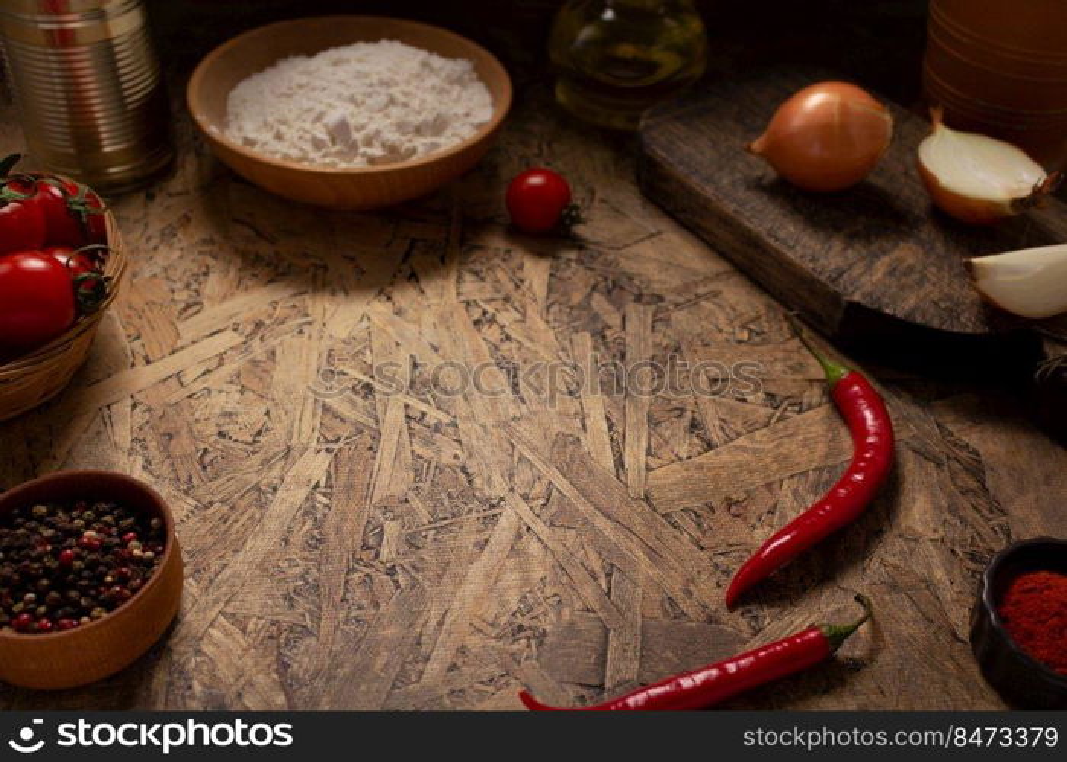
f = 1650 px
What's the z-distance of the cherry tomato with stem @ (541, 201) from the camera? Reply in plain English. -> Depth: 81.0 cm.
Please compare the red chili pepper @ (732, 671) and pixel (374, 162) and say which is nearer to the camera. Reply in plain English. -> Should be the red chili pepper @ (732, 671).
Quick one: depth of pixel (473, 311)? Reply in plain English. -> About 77.9 cm.
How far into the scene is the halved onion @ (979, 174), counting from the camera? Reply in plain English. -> I'd estimate 77.1 cm.
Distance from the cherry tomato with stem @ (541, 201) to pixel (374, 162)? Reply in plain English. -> Straight line: 8.4 cm.
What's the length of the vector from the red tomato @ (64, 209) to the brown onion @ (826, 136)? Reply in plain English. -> ~35.2 cm
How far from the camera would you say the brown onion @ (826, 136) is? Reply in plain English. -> It's about 78.3 cm away.
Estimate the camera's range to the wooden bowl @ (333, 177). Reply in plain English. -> About 78.1 cm.
